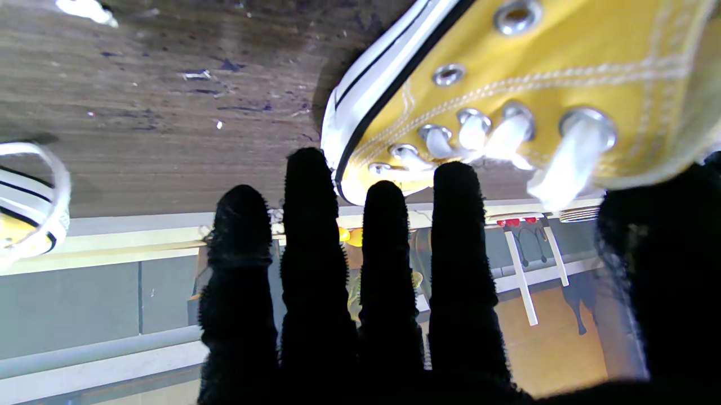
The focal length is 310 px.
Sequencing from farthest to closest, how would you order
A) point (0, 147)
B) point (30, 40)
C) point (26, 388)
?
point (26, 388)
point (0, 147)
point (30, 40)

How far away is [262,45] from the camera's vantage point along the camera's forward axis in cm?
9.6

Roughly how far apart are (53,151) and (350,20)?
0.155 m

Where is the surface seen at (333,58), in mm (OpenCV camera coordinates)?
(-8, -52, 106)

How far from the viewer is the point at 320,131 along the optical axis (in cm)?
15.8

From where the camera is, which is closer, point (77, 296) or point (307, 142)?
point (307, 142)

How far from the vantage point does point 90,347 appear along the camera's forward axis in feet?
1.072

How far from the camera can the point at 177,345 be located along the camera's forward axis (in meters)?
0.361

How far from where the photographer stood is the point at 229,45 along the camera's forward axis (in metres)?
0.094

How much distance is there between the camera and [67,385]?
1.019 feet

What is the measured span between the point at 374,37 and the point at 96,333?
42.1 centimetres

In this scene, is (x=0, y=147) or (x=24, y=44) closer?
(x=24, y=44)

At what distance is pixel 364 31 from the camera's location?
95mm

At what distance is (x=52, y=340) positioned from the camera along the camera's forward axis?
1.034 feet

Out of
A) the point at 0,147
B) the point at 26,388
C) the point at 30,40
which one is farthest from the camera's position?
the point at 26,388

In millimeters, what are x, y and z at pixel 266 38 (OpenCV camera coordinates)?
(-28, -52, 93)

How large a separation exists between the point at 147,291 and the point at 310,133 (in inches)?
12.92

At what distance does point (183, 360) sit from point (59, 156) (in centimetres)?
30.1

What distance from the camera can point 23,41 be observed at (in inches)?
3.30

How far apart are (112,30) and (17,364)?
1.327ft

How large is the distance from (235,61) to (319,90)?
0.034 meters

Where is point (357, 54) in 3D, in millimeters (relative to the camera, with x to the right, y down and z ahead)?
(0, -52, 105)
